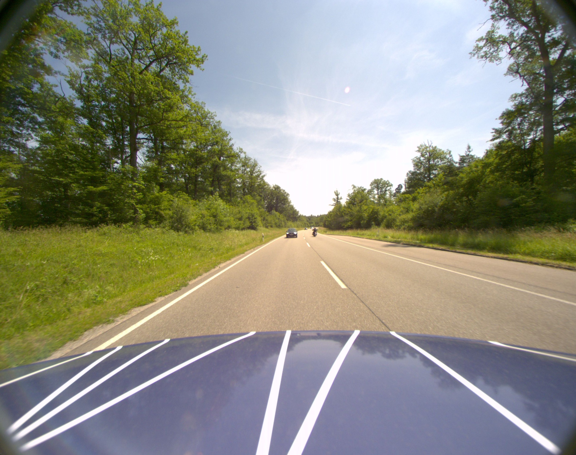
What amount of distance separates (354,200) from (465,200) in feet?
101

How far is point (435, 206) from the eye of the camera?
22.8 meters

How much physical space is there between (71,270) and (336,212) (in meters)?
56.7

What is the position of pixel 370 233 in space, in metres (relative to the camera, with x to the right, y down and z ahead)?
(12.49, 0.63, 30.94)

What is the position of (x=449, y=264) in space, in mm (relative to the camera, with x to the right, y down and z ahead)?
(6492, 1402, 8167)

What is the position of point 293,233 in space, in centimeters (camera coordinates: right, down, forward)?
(63, 65, 3316)

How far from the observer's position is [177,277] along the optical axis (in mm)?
7883

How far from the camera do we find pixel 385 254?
38.0 ft

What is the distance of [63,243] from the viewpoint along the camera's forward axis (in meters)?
9.21

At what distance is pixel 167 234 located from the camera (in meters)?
16.6

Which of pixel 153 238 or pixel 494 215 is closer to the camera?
pixel 153 238

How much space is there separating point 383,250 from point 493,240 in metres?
6.23

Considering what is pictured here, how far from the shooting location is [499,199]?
1580cm

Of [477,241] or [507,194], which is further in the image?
[507,194]

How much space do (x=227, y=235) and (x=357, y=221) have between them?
32177mm

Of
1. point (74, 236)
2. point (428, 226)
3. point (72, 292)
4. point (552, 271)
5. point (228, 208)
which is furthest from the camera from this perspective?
point (228, 208)

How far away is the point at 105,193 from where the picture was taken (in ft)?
56.2

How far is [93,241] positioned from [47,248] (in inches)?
91.0

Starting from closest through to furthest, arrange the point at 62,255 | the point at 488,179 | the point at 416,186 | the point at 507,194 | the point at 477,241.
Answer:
the point at 62,255
the point at 477,241
the point at 507,194
the point at 488,179
the point at 416,186

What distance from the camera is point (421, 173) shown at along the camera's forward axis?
57.1m

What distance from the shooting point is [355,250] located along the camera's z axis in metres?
13.5

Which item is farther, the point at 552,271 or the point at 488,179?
the point at 488,179

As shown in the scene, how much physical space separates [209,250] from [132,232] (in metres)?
5.09
